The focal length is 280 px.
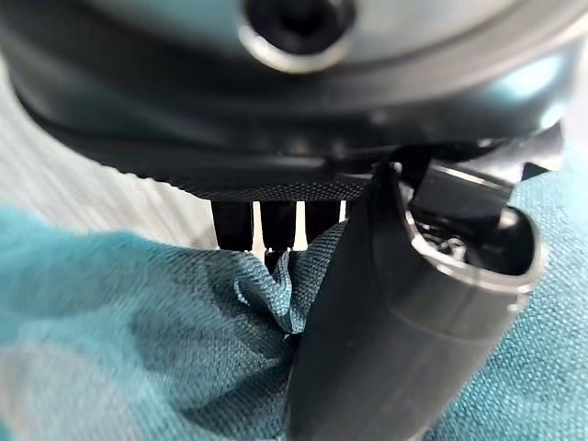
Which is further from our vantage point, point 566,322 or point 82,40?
point 566,322

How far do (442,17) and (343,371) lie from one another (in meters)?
0.074

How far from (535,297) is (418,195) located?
60mm

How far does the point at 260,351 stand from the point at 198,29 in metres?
0.072

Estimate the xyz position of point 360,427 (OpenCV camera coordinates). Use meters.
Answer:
(0.014, 0.051, 0.072)

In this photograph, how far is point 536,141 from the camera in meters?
0.062

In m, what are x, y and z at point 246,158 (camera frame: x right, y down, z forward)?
(-0.013, -0.016, 0.061)

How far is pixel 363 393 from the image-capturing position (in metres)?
0.069

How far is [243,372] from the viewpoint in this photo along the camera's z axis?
0.245 ft

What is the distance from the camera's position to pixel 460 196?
0.060 meters

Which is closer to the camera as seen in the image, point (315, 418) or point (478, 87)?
point (478, 87)

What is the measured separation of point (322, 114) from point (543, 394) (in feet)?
0.318

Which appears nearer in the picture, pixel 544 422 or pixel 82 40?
pixel 82 40

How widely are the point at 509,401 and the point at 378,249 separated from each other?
0.208 ft

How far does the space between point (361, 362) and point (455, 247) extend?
0.035 meters

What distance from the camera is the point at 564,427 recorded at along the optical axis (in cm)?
7.4

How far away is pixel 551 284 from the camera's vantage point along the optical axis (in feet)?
0.288

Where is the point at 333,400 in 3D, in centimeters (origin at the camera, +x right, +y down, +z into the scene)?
(0.7, 4.4, 7.3)

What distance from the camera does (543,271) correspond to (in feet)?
0.172

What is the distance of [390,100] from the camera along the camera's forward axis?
1.93 inches

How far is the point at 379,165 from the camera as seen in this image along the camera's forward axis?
67 mm
